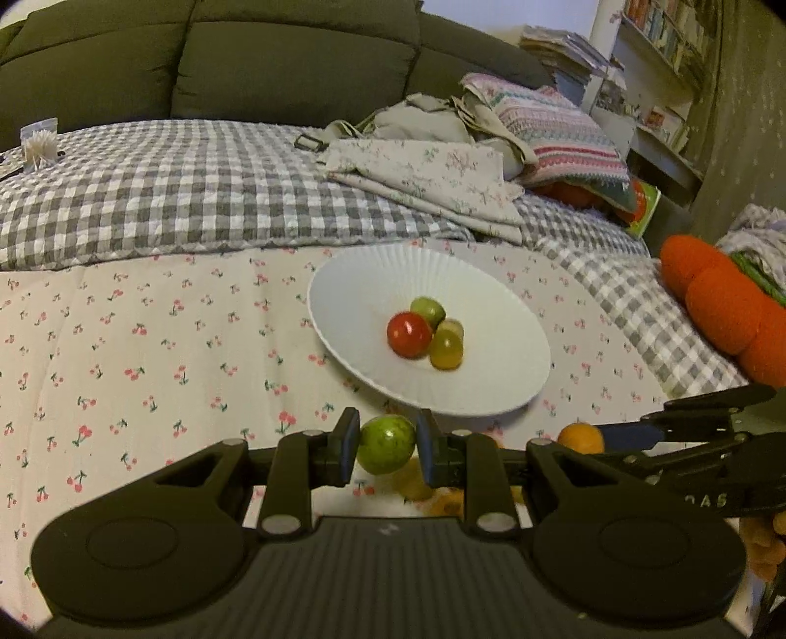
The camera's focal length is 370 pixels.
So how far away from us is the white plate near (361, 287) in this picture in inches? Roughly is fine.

13 inches.

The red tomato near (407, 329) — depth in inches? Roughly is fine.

12 inches.

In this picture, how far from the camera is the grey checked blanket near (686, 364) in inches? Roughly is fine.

13 inches.

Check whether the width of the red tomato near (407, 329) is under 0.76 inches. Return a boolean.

False

